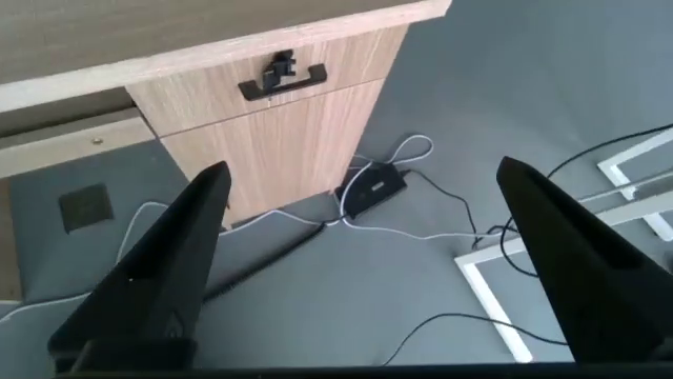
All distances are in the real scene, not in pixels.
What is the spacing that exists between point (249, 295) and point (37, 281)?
0.493 metres

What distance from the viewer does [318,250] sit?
1014 millimetres

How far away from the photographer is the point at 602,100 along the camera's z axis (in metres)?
1.427

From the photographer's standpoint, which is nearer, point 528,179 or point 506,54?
point 528,179

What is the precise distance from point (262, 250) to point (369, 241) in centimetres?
31.9

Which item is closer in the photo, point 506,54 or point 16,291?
point 16,291

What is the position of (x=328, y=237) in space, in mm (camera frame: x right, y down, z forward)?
(-22, 146, 1031)

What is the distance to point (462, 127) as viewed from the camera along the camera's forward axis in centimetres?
124.8

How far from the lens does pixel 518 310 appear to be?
41.44 inches

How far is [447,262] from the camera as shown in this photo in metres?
1.074

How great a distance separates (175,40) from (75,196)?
0.785 meters

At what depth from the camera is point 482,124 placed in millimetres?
1271

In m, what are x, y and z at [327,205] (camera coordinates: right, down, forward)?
(-0.026, 0.054, 1.065)

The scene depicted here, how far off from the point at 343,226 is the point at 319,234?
0.078m

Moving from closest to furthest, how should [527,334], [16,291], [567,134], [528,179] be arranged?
[528,179] → [16,291] → [527,334] → [567,134]

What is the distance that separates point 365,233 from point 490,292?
16.41 inches

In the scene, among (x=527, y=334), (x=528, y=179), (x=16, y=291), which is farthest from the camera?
(x=527, y=334)

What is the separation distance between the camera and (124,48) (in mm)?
299

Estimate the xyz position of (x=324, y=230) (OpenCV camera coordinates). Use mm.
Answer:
(-35, 125, 1033)

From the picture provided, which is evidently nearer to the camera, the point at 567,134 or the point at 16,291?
the point at 16,291

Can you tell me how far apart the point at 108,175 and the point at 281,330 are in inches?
24.26

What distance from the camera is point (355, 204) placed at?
106.6 centimetres

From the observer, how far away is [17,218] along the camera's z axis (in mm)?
835
